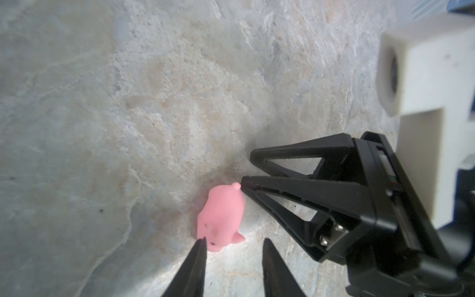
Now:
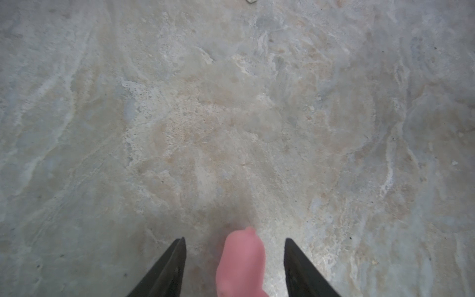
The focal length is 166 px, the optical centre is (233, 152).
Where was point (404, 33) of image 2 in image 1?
[357, 67]
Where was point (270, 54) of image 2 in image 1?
[271, 36]
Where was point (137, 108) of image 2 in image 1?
[132, 30]
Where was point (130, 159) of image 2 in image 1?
[118, 88]
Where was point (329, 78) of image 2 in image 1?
[308, 80]
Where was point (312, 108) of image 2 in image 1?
[291, 100]
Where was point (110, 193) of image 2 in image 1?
[87, 120]
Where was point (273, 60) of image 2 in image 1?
[272, 43]
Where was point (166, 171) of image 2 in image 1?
[159, 115]
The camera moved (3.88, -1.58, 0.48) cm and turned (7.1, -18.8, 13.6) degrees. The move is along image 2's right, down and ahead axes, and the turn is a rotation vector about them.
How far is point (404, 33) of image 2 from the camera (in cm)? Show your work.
In image 1: (357, 67)
Lens distortion: small, but non-square pixels can throw off triangulation
Estimated depth ~ 23.8 cm
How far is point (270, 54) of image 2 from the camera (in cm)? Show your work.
In image 1: (271, 36)
Lens distortion: small, but non-square pixels can throw off triangulation
Estimated depth ~ 18.7 cm
